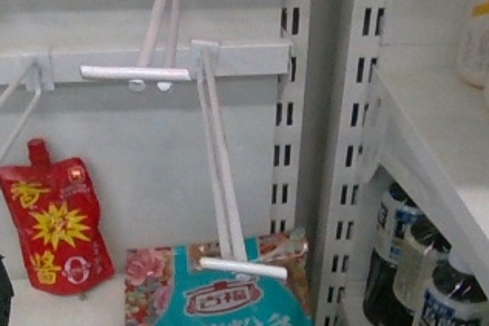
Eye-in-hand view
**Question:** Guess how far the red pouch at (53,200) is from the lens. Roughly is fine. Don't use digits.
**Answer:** twenty-five inches

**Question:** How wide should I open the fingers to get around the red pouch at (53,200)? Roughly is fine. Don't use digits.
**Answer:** three inches

